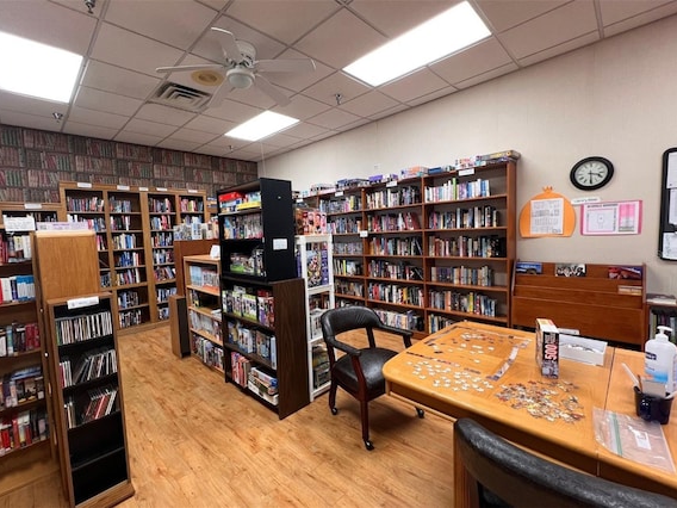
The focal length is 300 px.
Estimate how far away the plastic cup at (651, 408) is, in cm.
107.0
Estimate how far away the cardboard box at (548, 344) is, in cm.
144.2
